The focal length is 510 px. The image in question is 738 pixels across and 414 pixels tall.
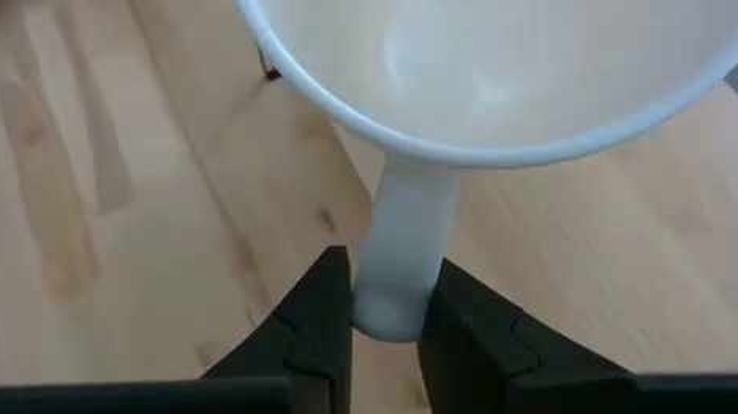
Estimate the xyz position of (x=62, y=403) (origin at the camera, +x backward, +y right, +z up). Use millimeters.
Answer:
(-34, -21, -13)

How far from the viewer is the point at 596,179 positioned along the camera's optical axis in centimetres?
25.7

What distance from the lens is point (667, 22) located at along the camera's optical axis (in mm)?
102

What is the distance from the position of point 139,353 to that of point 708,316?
1.134 ft

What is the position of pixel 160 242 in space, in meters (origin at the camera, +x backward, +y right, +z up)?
(-0.396, -0.163, -0.028)

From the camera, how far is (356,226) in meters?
0.403

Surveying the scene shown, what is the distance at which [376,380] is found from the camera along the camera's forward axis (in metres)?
0.364

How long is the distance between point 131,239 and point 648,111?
39.2cm

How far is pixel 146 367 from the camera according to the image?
0.364m

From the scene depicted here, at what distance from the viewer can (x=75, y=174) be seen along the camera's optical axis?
41.6 centimetres

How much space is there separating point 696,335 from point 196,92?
0.396m

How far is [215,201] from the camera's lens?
409 mm

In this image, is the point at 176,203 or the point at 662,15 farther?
the point at 176,203

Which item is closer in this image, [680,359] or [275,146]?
[680,359]

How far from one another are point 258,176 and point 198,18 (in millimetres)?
180

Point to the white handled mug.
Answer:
[520, 27]

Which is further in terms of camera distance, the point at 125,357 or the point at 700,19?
the point at 125,357

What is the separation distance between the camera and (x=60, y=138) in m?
0.428
